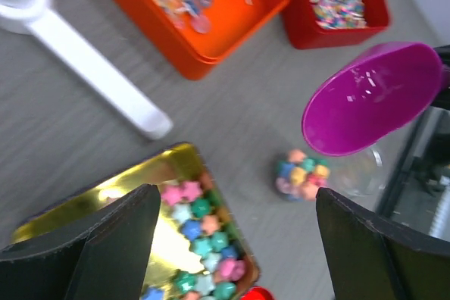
sideways alignment to the purple scoop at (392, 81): right by 11 centimetres
the orange tin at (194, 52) separation from fingertips: 22 centimetres
fingertip approach offset of the purple scoop: 9 centimetres
